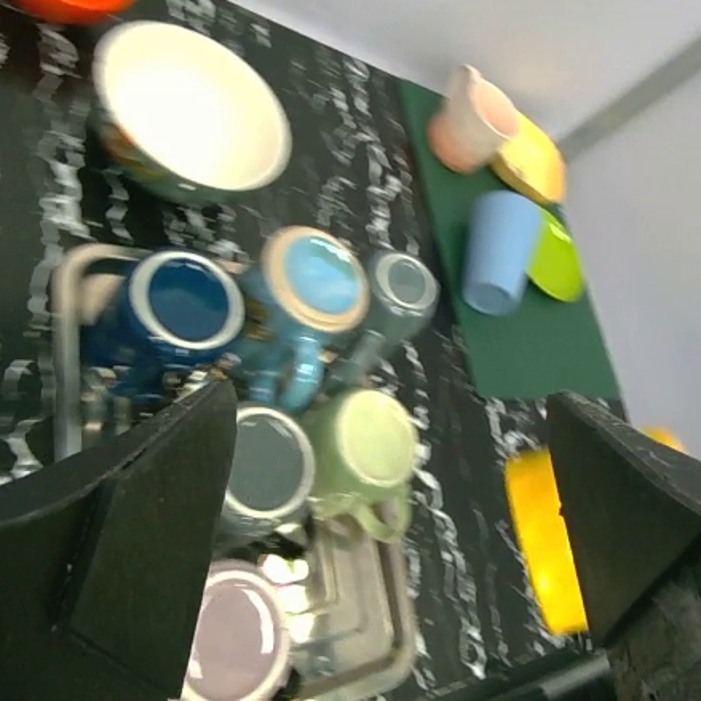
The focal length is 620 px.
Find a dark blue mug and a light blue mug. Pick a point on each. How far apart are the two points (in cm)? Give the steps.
Dark blue mug: at (174, 313), depth ≈ 39.4 cm
Light blue mug: at (307, 286), depth ≈ 43.1 cm
Gap in the image plane ≈ 8.1 cm
Depth gap = 43.1 - 39.4 = 3.7 cm
Straight-line distance = sqrt(gap in the image plane^2 + depth gap^2) = sqrt(8.1^2 + 3.7^2) = 8.9 cm
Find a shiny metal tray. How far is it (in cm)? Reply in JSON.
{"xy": [345, 601], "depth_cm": 48.1}
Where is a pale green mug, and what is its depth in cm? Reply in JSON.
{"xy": [363, 436], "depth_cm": 44.3}
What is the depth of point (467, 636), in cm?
54.2
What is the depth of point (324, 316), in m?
0.430
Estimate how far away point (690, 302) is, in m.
0.874
